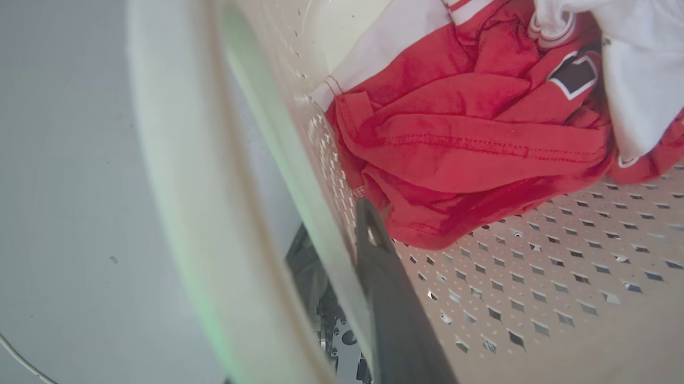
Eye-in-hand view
Guess how far pixel x=497, y=169 is from the lens.
Approximately 7.0 in.
Tell me the distance between pixel x=66, y=150 and pixel x=516, y=165.
Straight line: 22.0 in.
Compare the depth of pixel x=504, y=103 and pixel x=66, y=150. Which is farther?
pixel x=66, y=150
